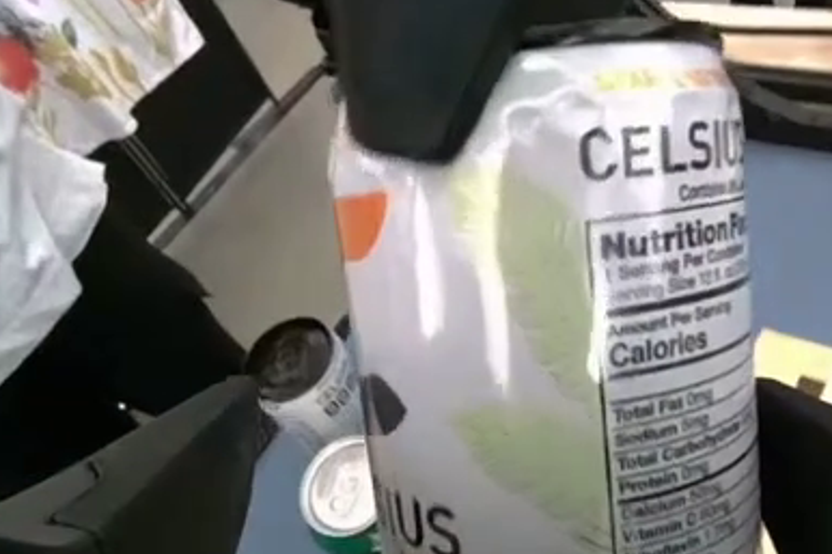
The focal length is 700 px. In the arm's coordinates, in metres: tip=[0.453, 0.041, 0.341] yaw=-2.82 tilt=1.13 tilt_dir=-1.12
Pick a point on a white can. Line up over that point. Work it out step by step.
White can: at (546, 257)
Going straight down, the gripper lands at: (508, 410)
Offset right in the picture ≈ 0.012 m
Offset up in the picture ≈ -0.012 m (as if seen from straight overhead; perspective puts the point's pixel above the landing spot)
Picture right, in the arm's axes = (cos(yaw), sin(yaw)) = (cos(-2.82), sin(-2.82)) = (-0.949, -0.316)
Picture up, in the arm's axes = (-sin(yaw), cos(yaw)) = (0.316, -0.949)
Move = offset right * picture right + offset up * picture up = 0.012 * (-0.949, -0.316) + (-0.012) * (0.316, -0.949) = (-0.015, 0.008) m
Goal = tip + move = (0.453, 0.041) + (-0.015, 0.008) = (0.438, 0.049) m
Distance to move = sqrt((-0.015)^2 + 0.008^2) = 0.017 m
Lined up before the move (within 0.02 m)? 0.017 < 0.02, so yes
